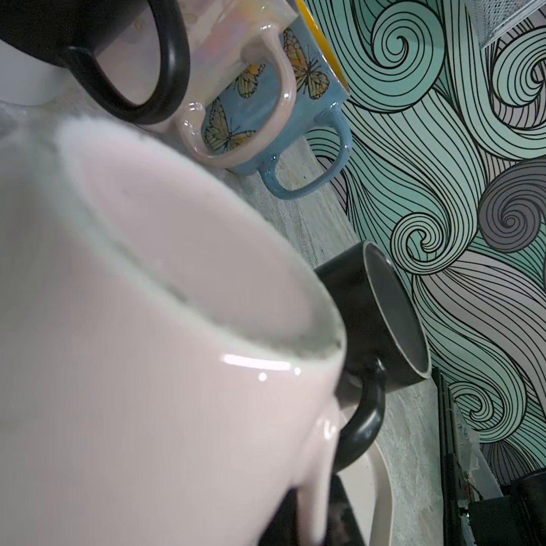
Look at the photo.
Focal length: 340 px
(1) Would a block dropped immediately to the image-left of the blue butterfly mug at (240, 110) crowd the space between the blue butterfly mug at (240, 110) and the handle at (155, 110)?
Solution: Yes.
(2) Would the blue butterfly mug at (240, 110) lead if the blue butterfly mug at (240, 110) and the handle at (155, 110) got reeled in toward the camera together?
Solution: No.
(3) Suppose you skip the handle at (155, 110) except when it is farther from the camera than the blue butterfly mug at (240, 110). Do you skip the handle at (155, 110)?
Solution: Yes.
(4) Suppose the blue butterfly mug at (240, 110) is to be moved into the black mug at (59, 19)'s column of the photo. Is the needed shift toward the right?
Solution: No.
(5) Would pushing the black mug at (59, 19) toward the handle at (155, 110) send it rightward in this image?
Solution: Yes.
